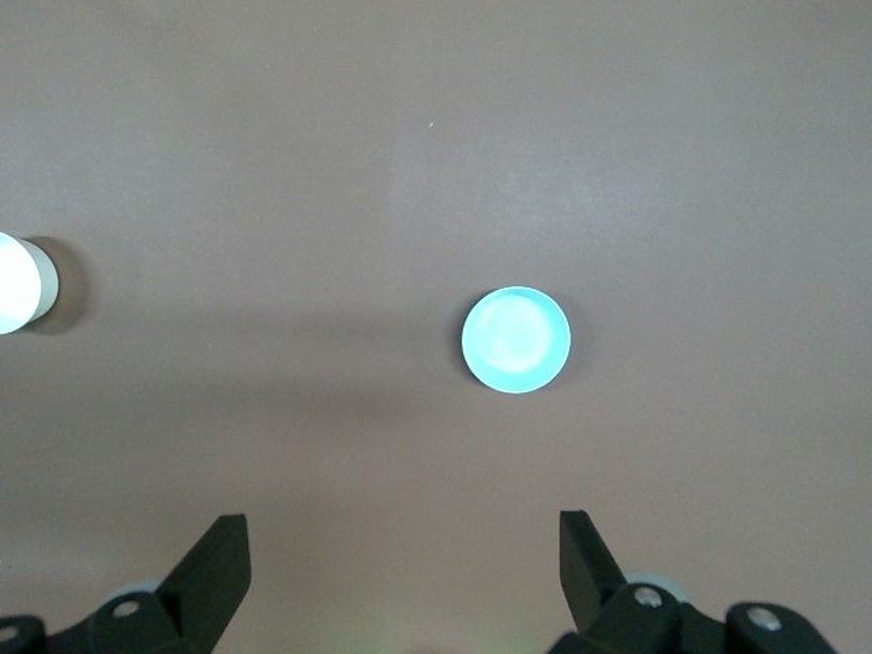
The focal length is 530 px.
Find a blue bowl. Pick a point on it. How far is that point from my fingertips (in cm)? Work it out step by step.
Where the fingertips would meet: at (404, 521), depth ≈ 16.4 cm
Blue bowl: at (515, 339), depth ≈ 62.7 cm
Forward = object depth - fingertip depth = 62.7 - 16.4 = 46.3 cm
Right of the fingertips ≈ 10.1 cm
Down from the fingertips ≈ -4.7 cm
Total distance = √(forward² + right² + down²) = √(46.3² + 10.1² + (-4.7)²) = 47.6 cm
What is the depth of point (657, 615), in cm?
9.8
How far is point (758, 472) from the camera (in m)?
0.653
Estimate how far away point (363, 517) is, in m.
0.683
